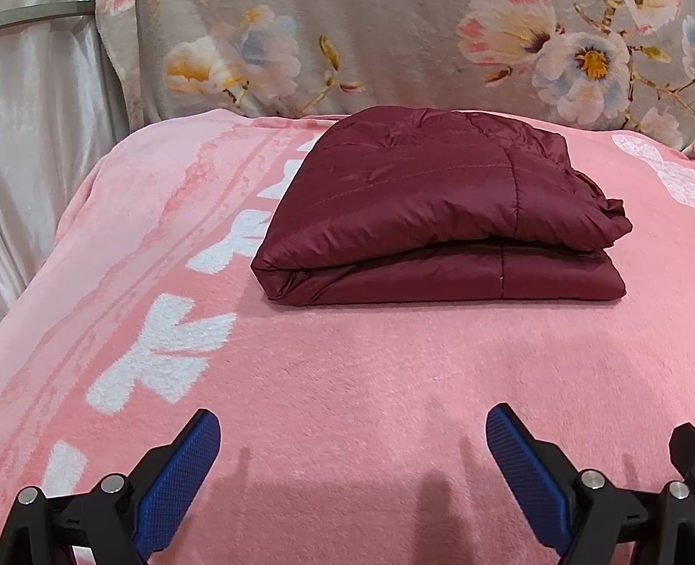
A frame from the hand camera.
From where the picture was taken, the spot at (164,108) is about 591 millimeters away.
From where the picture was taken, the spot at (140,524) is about 52 millimeters away.
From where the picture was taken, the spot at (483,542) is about 96 millimeters away.
